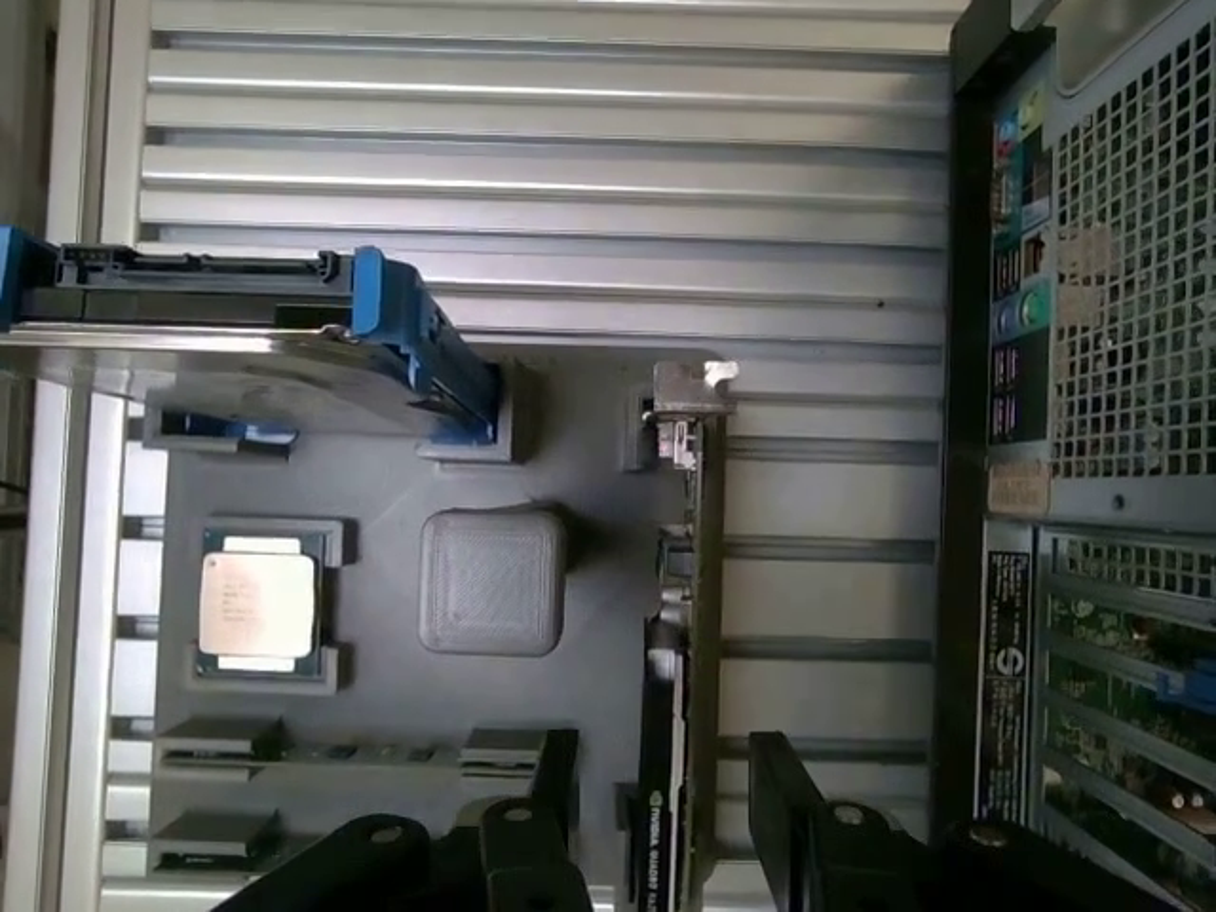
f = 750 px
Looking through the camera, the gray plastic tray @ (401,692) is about 0.287 m away.
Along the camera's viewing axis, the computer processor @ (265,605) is 0.273 m out.
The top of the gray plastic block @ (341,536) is 0.020 m above the table.
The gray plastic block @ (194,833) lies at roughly 0.267 m from the camera.
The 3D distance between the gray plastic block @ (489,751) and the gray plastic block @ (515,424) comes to 0.117 m.
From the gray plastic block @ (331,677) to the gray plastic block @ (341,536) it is 0.052 m.
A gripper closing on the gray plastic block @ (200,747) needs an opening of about 0.022 m.
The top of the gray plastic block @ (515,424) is 0.047 m above the table.
